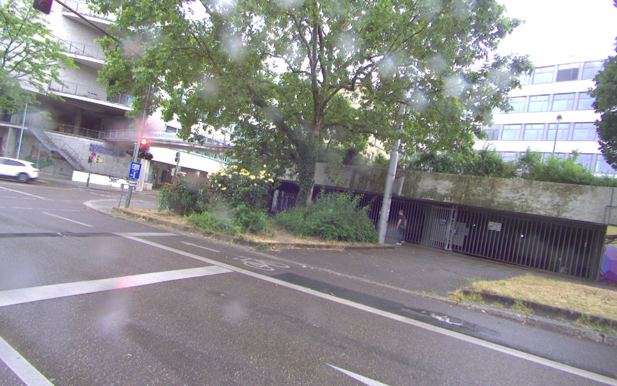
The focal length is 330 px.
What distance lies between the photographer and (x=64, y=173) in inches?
1455

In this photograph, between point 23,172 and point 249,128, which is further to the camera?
point 23,172

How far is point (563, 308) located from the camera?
597cm

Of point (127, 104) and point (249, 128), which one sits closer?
point (249, 128)

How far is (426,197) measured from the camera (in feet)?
61.5

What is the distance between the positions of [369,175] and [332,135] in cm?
379

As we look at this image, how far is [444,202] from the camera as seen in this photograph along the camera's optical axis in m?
18.3

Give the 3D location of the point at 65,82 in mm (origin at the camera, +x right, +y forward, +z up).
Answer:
(-27132, 36938, 11874)

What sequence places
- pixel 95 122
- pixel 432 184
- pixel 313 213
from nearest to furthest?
pixel 313 213, pixel 432 184, pixel 95 122

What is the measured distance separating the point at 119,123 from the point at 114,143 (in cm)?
567

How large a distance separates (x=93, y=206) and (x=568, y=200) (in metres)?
21.0

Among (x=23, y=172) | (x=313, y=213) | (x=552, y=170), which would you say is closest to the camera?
(x=313, y=213)

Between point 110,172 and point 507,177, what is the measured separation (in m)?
39.1

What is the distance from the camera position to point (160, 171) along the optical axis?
5012cm

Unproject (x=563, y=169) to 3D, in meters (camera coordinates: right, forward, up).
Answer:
(11.63, 15.34, 1.02)

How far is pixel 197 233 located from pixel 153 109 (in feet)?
31.2

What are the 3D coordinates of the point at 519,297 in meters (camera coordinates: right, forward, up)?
(4.15, 6.56, -1.99)

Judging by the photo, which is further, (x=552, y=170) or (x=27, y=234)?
(x=552, y=170)

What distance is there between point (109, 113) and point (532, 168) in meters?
44.9

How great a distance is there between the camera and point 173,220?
1230 cm

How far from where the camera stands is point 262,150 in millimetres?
20749

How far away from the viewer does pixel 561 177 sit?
15518 mm

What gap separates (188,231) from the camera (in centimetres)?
1092
